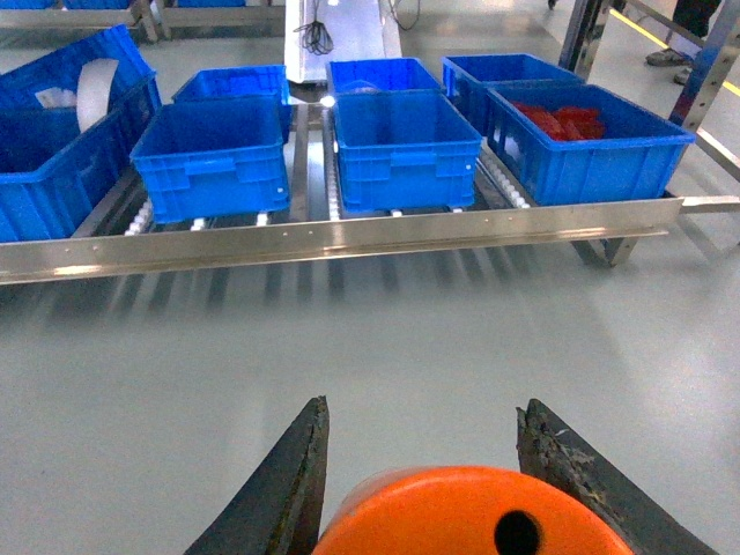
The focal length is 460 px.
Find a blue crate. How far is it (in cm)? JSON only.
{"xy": [384, 176], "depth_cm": 105.0}
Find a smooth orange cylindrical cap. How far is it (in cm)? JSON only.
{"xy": [451, 509], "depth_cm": 6.3}
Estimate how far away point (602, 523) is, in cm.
6.8
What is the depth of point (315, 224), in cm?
102.8
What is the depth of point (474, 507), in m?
0.064
